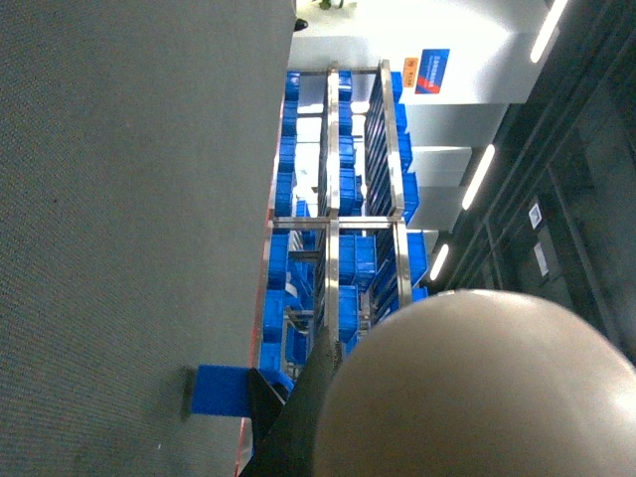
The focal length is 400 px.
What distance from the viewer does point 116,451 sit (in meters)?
0.290

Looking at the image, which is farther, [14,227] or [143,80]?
[143,80]

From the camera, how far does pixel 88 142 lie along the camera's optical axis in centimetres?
24.5

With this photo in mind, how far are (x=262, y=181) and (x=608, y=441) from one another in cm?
79.2

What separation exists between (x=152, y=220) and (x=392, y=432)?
12.17 inches

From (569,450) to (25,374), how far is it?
0.783 ft

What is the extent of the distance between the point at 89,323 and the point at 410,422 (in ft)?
0.805

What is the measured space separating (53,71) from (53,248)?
0.096 metres

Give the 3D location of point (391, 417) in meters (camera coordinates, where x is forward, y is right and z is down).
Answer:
(0.075, 0.012, 0.032)

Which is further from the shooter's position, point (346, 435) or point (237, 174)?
point (237, 174)

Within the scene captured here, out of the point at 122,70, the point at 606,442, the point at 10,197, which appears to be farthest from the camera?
the point at 122,70

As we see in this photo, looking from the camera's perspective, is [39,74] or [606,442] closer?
[606,442]

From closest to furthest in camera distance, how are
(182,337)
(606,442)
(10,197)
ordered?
(606,442) → (10,197) → (182,337)

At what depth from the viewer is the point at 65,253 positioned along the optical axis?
0.227 metres

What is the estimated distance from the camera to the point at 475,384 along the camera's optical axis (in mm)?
73

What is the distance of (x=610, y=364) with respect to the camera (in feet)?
0.249

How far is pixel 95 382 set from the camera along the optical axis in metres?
0.261

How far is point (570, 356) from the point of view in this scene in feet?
0.248

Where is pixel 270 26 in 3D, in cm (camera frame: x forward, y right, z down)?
(84.1, -11.9, -47.0)

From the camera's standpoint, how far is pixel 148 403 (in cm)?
33.5

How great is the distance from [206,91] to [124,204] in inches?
9.14

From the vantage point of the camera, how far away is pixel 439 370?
7.7 cm

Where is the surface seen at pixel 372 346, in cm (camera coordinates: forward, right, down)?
(8.8, 1.0, 2.2)
